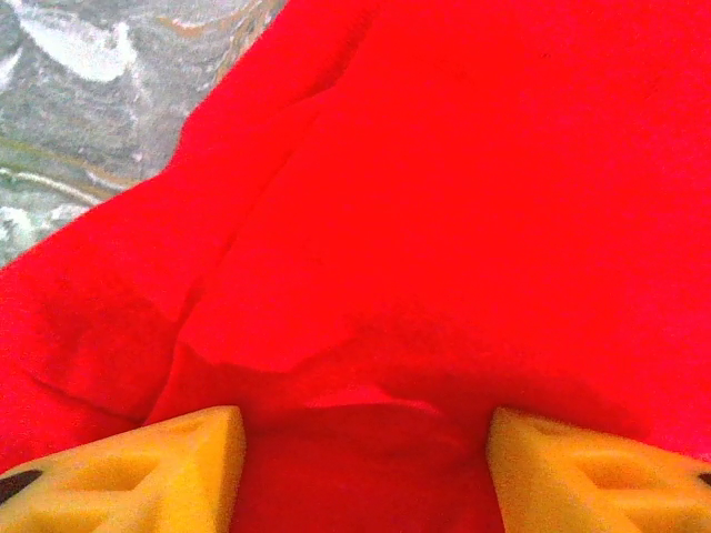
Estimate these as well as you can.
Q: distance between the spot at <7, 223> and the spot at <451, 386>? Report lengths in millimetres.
Close to 109 mm.

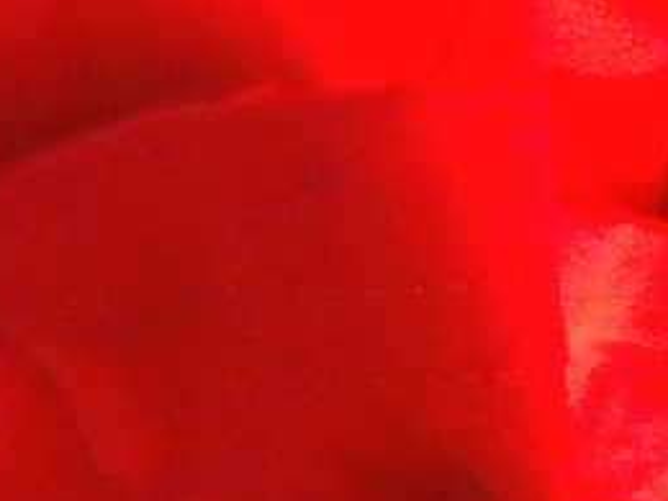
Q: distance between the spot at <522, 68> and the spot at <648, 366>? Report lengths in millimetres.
Close to 57 mm.

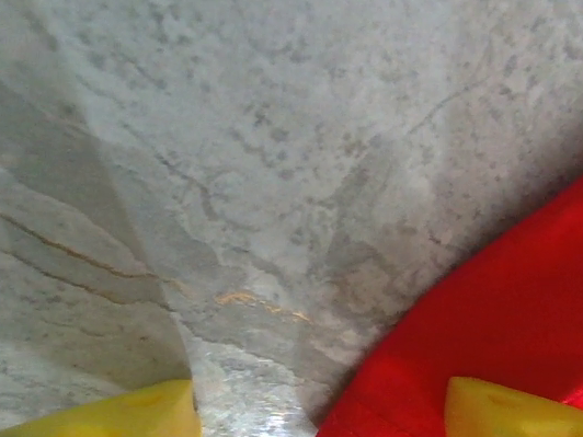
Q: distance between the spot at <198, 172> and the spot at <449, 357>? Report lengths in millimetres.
Close to 62 mm.

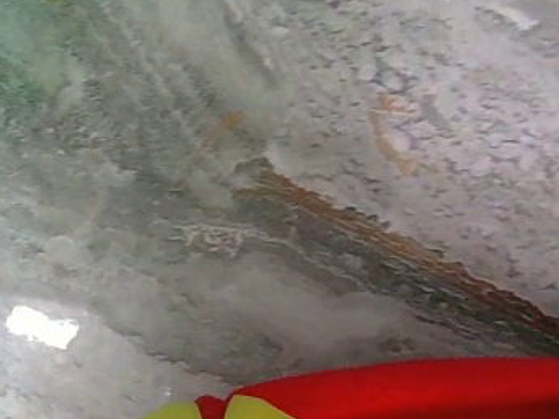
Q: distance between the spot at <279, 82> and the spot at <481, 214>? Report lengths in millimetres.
Close to 47 mm.

